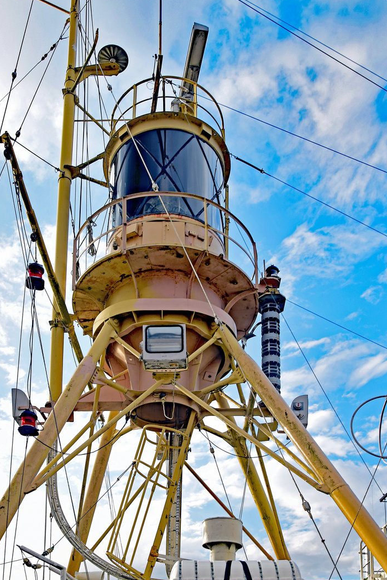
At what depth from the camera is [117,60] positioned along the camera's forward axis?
655 inches

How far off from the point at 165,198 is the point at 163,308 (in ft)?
7.71

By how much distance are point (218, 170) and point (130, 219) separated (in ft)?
8.45

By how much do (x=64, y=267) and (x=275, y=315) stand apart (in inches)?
185

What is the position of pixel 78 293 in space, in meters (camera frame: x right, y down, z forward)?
(-2.13, 0.06, 12.15)

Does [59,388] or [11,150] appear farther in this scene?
[59,388]

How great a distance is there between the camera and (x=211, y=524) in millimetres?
9126

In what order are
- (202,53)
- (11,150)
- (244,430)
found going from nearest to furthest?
(11,150)
(244,430)
(202,53)

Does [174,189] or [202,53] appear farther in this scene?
[202,53]

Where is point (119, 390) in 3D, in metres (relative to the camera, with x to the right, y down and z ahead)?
(-1.29, 1.75, 11.38)

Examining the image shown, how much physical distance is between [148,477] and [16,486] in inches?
142

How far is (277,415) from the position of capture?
9.68 m

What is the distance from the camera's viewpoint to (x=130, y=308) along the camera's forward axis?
11.2 metres

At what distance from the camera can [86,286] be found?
39.0 ft

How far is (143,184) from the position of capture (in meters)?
12.7

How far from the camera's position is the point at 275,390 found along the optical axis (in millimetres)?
10091

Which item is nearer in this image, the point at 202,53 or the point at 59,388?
the point at 59,388

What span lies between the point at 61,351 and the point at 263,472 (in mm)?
4613

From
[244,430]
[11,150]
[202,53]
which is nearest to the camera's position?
[11,150]

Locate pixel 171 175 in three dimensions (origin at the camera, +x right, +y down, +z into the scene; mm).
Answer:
(-434, -2220, 12738)

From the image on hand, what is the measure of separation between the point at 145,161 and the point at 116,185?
85cm

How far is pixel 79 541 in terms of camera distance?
11352mm

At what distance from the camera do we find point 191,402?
1192cm
